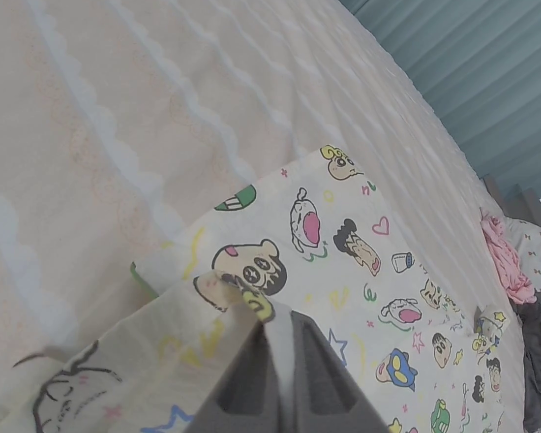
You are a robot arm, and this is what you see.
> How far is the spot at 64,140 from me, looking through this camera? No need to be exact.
121 millimetres
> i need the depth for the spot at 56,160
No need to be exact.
116 millimetres
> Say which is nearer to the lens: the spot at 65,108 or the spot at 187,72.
the spot at 65,108
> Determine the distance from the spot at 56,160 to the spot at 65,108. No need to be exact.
38 millimetres
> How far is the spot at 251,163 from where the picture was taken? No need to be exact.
200 millimetres
